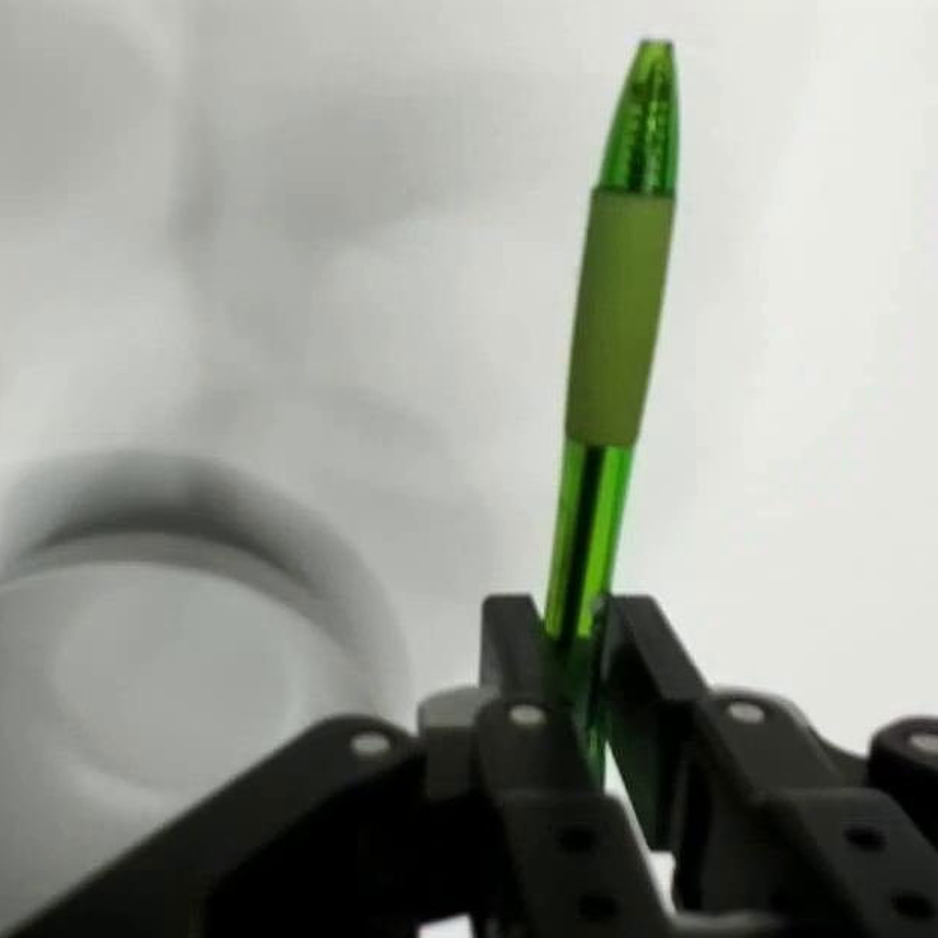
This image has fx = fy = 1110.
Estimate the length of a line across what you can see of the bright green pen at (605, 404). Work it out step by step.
Real span ≈ 1.1 cm
Opposite edges: (567, 399), (642, 409)
Span in the image = √((642 - 567)² + (409 - 399)²) = 76 px
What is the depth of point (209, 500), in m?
0.38
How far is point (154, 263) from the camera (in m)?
0.34
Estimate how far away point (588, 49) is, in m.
0.32
